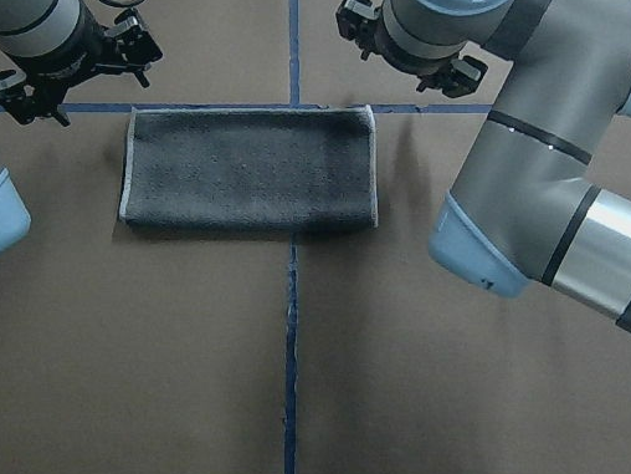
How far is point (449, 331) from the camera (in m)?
0.819
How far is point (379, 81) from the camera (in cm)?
90.5
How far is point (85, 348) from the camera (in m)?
0.809
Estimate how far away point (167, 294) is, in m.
0.827
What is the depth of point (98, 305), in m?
0.824
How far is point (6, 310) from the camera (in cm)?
82.1
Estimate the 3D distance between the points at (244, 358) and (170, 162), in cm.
21.0
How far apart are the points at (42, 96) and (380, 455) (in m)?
0.449
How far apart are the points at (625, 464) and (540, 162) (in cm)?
35.7
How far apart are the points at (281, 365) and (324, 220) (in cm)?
14.3
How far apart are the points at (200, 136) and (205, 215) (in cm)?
9.0
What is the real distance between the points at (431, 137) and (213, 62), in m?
0.243
